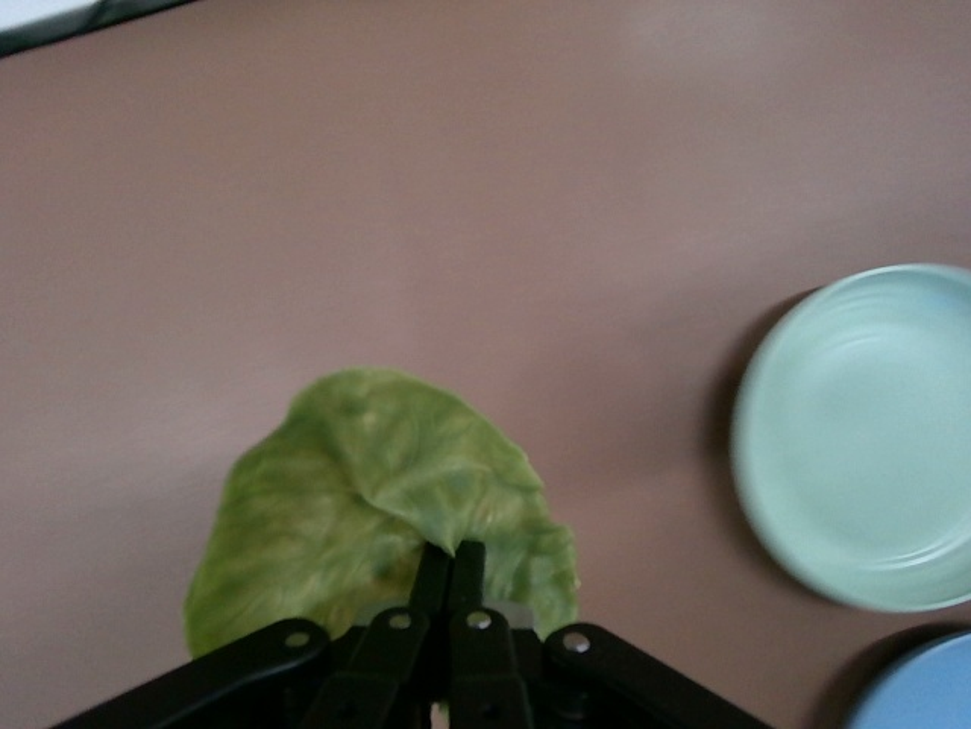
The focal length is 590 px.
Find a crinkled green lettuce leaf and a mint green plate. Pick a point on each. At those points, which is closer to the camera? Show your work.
Crinkled green lettuce leaf: at (380, 467), depth ≈ 15.0 cm
Mint green plate: at (851, 433), depth ≈ 34.7 cm
Compare the depths: 15.0 < 34.7
Closer: crinkled green lettuce leaf
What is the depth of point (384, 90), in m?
0.355
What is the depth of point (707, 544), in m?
0.355
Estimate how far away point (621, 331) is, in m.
0.356
